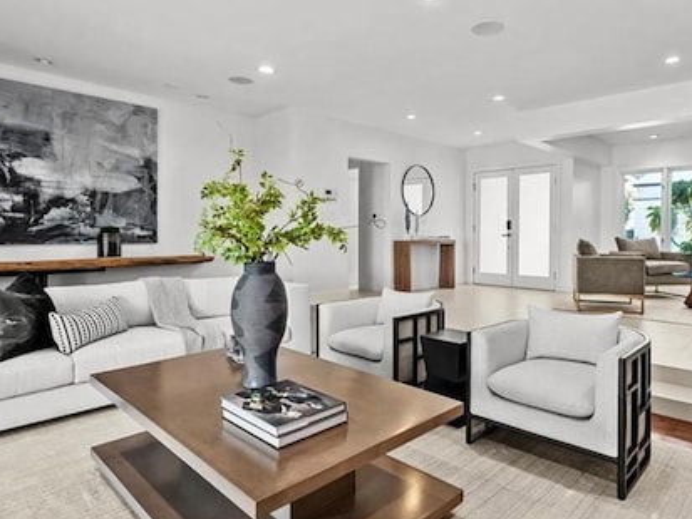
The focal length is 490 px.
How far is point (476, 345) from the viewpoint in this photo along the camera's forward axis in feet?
8.21

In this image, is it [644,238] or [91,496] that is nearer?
[91,496]

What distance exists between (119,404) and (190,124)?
483 centimetres

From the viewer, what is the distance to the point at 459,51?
4.08 meters

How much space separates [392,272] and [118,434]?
5189mm

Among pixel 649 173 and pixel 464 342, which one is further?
pixel 649 173

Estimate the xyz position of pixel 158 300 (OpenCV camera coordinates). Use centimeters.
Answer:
(-136, 30, 381)

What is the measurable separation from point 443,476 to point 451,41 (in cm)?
325

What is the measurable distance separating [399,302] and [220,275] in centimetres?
375

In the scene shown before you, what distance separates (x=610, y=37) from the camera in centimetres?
366

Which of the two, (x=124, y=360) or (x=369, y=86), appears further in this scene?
(x=369, y=86)

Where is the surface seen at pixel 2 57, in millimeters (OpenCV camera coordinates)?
(-3070, -1835, 4799)

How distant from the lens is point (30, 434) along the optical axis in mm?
2926

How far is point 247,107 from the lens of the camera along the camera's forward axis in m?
6.22

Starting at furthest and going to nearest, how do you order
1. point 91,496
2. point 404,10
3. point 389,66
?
point 389,66 → point 404,10 → point 91,496

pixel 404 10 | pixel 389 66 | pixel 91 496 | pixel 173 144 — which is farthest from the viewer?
pixel 173 144

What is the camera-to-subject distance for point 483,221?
863 cm

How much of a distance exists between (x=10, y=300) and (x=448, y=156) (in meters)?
6.87

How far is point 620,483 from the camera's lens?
195 centimetres

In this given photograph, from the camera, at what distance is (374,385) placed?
2123mm

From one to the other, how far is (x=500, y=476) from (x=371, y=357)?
1172 millimetres

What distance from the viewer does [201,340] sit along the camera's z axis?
3.62 meters

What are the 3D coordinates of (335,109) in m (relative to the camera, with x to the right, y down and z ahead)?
(-0.10, -1.89, 6.16)
